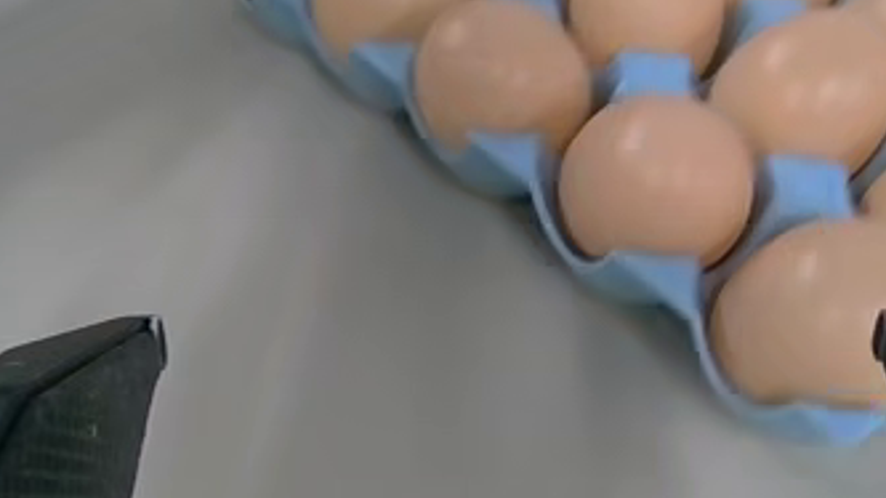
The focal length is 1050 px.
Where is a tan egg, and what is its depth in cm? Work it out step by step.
Pixel: (796, 312)
Edges: (836, 222), (836, 403)
Apparent size = 403 − 222 = 181 px
Actual size ≈ 3.8 cm
Distance = focal length × actual size / apparent size = 1050 × 3.8 / 181 = 22.0 cm
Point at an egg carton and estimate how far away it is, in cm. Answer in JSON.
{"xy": [506, 166], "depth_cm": 24.0}
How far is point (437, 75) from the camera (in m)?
0.247
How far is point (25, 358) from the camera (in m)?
0.085
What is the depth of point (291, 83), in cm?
32.3
